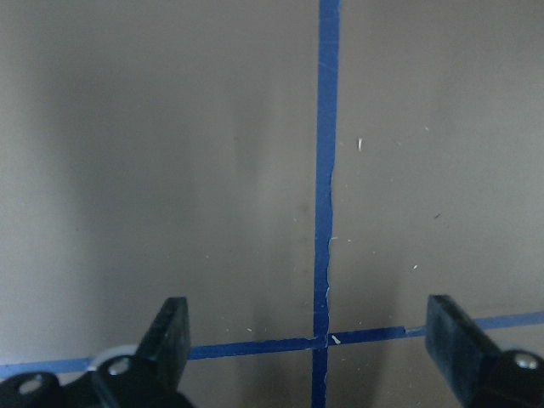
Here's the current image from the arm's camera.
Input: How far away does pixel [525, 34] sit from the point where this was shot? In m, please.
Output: Approximately 0.199 m.
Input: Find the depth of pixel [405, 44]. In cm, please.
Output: It's roughly 19.5 cm from the lens.
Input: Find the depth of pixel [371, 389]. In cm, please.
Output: Pixel [371, 389] sits about 27.4 cm away.
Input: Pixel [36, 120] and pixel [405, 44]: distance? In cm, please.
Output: Just about 18.2 cm.
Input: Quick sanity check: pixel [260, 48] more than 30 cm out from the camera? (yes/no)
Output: no
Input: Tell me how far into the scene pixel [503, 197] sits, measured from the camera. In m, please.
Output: Maybe 0.231 m.
